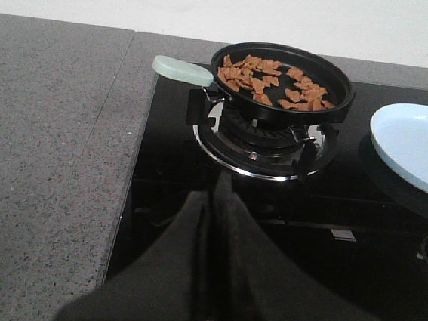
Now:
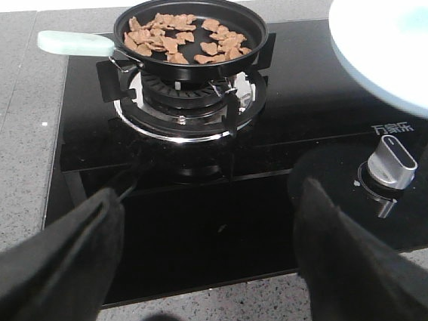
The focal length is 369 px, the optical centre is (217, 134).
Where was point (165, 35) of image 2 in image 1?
[253, 75]
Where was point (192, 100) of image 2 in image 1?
[267, 139]
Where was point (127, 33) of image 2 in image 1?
[220, 68]
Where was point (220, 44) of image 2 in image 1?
[302, 94]
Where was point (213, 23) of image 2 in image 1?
[297, 72]
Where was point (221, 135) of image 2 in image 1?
[288, 178]
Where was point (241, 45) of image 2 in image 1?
[323, 98]
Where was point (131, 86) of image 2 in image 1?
[211, 114]
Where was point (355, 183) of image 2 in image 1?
[418, 255]
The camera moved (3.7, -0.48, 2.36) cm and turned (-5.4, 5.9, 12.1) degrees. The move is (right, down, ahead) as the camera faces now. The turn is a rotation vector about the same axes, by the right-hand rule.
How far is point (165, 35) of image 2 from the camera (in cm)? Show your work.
In image 1: (253, 75)
Lens distortion: small
With the camera's turn undone = (253, 75) rotated by (5.4, -5.9, -12.1) degrees = (198, 37)
Parallax in x = 198 − 165 = 33 px
Pixels from centre = 198 − 217 = -19 px
Depth = (focal length × move right − pixels from centre × move ahead) / parallax = (369 × 3.7 − (-19) × 2.36) / 33 = (1365.3 − (-44.84)) / 33 = 1410.14 / 33 = 42.7 cm
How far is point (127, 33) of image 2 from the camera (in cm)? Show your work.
In image 1: (220, 68)
Lens distortion: small
With the camera's turn undone = (220, 68) rotated by (5.4, -5.9, -12.1) degrees = (164, 36)
Parallax in x = 164 − 127 = 37 px
Pixels from centre = 164 − 217 = -53 px
Depth = (focal length × move right − pixels from centre × move ahead) / parallax = (369 × 3.7 − (-53) × 2.36) / 37 = (1365.3 − (-125.08)) / 37 = 1490.38 / 37 = 40.3 cm
